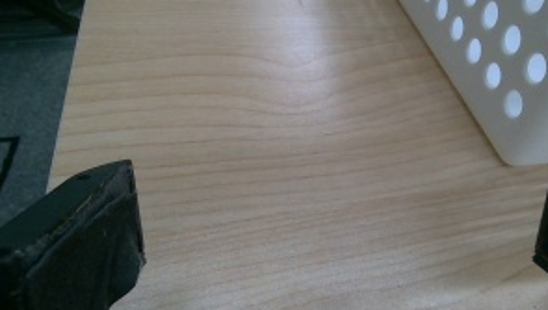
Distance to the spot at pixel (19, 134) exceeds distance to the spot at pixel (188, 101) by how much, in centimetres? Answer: 85.7
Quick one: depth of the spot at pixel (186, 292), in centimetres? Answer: 11.4
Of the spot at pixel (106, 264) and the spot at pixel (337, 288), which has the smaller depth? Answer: spot at pixel (106, 264)
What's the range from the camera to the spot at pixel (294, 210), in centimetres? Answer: 13.2
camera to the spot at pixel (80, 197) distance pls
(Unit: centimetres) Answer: 7.2
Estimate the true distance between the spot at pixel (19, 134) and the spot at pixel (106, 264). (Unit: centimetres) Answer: 111.4
